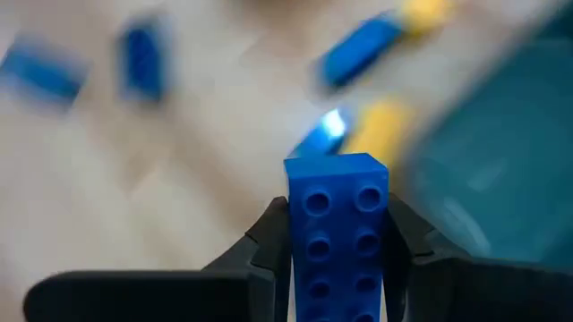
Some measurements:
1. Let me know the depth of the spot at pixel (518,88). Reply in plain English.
The depth of the spot at pixel (518,88) is 231 mm.
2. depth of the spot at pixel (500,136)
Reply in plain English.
The depth of the spot at pixel (500,136) is 229 mm.
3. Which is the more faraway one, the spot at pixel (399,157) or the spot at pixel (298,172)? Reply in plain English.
As for the spot at pixel (399,157) and the spot at pixel (298,172), the farther away is the spot at pixel (399,157).
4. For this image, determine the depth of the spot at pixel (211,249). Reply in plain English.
The spot at pixel (211,249) appears at a camera distance of 245 mm.
